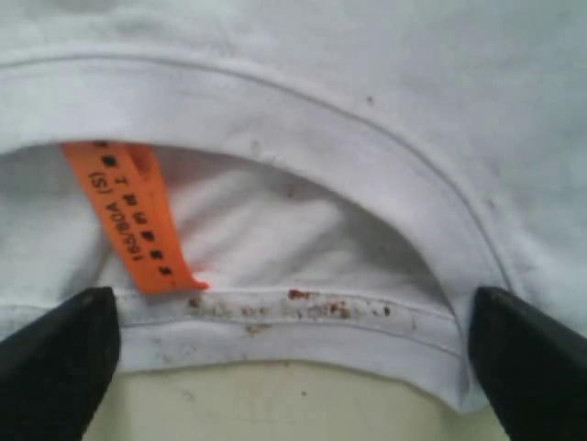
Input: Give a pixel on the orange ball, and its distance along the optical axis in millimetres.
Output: This image doesn't seem to have an orange ball in it.
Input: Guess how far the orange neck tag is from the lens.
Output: Looking through the camera, the orange neck tag is about 104mm away.
